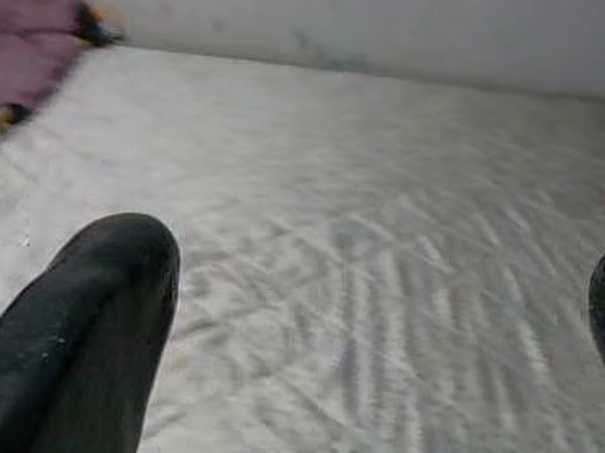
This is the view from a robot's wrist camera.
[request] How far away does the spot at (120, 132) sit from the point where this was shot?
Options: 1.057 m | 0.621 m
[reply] 1.057 m
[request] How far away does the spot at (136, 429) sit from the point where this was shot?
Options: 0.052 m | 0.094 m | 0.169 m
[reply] 0.094 m
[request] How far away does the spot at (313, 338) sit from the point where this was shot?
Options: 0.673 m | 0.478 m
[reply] 0.673 m
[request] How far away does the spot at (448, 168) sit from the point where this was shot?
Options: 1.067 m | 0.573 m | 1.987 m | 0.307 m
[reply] 1.067 m
